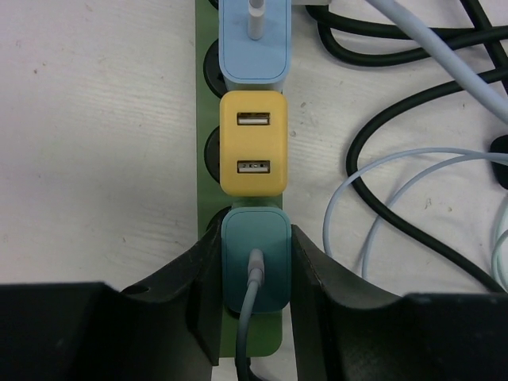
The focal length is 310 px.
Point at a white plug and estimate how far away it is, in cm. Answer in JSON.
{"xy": [256, 17], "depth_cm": 10.8}
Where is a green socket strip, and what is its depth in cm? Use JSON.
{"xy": [265, 329], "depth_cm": 16.1}
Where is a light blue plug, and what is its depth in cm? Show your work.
Pixel: (252, 63)
Endpoints: (219, 46), (290, 46)
Apparent size = 290 - 219 = 71 px
Physical size ≈ 2.7 cm
Distance from the camera = focal length · physical size / apparent size = 310 · 2.7 / 71 = 11.8 cm
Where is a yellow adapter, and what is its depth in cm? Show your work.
Pixel: (252, 128)
Endpoints: (254, 90), (254, 196)
Apparent size = 196 - 90 = 106 px
Physical size ≈ 3.9 cm
Distance from the camera = focal length · physical size / apparent size = 310 · 3.9 / 106 = 11.4 cm
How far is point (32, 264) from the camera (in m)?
0.192
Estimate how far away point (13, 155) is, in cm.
18.7
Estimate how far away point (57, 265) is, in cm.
19.2
